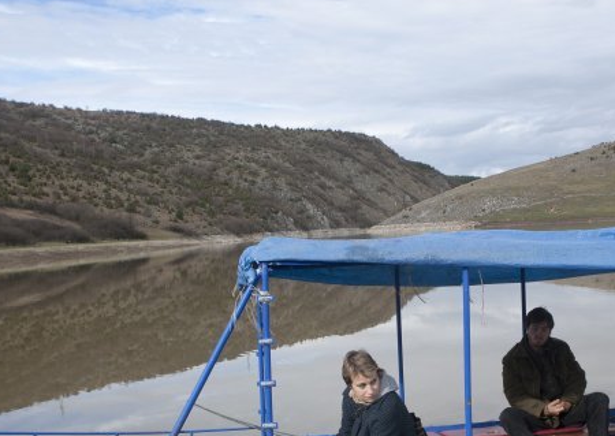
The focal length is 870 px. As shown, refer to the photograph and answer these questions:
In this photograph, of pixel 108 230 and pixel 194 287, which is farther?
pixel 108 230

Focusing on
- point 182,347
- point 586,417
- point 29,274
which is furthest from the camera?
point 29,274

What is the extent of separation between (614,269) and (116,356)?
12.2 meters

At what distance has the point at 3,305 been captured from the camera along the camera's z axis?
87.1 feet

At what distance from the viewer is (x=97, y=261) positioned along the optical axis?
4519 centimetres

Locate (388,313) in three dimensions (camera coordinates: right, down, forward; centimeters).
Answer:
(198, 234, 2114)

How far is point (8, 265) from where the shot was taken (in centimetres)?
4126

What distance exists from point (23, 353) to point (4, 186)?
42375 mm

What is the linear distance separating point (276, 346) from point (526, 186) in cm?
5940

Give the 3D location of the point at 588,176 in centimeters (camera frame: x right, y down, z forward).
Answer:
(2352, -349, 7161)

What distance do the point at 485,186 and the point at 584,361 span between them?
65.6m

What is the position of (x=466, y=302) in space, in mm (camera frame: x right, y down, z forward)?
(1362, 724, 7356)

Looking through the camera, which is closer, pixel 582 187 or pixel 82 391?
pixel 82 391

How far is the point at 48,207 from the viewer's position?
56676 mm

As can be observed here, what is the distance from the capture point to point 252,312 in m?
7.32

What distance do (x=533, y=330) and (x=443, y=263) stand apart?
1610 mm

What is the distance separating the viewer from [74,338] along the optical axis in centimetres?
2016

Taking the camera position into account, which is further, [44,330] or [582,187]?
[582,187]

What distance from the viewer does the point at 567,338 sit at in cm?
1596

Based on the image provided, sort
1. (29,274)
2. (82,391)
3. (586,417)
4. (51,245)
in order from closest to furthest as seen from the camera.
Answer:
(586,417), (82,391), (29,274), (51,245)

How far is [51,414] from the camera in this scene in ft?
42.3

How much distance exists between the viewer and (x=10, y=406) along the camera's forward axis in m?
13.7

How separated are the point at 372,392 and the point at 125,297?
21996 millimetres
